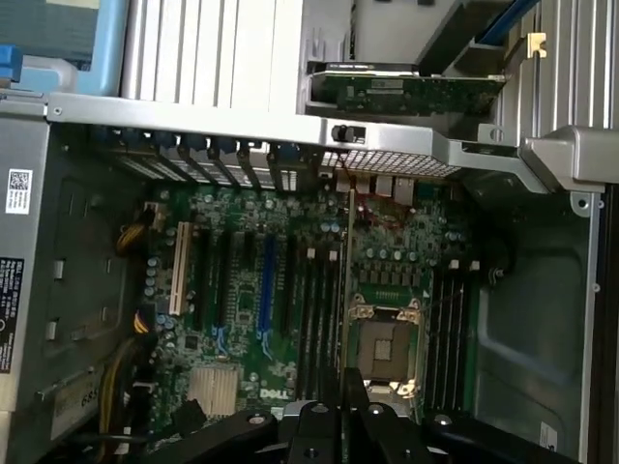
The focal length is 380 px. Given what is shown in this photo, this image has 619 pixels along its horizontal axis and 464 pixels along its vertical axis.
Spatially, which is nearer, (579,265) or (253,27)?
(579,265)

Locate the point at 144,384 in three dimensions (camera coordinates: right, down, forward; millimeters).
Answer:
(-152, 137, 350)

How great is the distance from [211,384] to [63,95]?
26.2 cm

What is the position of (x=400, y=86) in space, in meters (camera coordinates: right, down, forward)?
(0.079, -0.128, 0.324)

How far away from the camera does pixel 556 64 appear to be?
16.10 inches

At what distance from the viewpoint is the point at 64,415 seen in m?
0.265

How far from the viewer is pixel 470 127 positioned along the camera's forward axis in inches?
15.23

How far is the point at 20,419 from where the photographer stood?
0.221 m

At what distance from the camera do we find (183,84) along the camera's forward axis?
1.275ft

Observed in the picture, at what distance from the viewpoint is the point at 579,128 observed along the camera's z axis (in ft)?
0.761

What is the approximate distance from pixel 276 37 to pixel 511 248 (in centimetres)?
31.2

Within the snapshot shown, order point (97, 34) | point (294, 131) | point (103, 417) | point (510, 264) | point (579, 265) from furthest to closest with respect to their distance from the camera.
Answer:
point (97, 34), point (510, 264), point (103, 417), point (579, 265), point (294, 131)

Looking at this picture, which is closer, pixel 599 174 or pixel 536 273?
pixel 599 174

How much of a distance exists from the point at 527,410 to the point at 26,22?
1.805 ft

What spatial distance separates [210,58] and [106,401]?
0.330 meters

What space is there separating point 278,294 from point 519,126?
1.021 ft

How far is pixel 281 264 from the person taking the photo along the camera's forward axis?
36.7 centimetres

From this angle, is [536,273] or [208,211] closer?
[536,273]

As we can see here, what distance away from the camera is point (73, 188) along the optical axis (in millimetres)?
245

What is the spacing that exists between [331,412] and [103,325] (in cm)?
26.0

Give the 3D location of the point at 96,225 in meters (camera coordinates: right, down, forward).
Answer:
(-0.157, -0.008, 0.279)

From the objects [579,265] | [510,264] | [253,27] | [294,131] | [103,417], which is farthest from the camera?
[253,27]

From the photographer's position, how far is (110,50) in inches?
13.96
